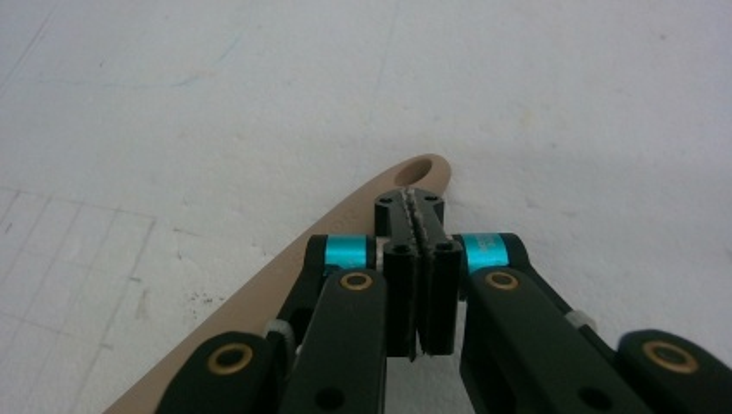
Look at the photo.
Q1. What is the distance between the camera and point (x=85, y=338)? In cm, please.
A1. About 13.3 centimeters from the camera.

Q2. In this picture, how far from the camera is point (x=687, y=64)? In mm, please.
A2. 121 millimeters from the camera.

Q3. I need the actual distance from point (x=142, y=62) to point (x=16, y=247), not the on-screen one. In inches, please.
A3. The distance is about 3.9 inches.

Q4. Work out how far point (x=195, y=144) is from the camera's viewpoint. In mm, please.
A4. Its depth is about 154 millimeters.

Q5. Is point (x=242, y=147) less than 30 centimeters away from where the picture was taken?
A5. yes

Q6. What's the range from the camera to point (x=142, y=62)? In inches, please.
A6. Its depth is about 7.1 inches.

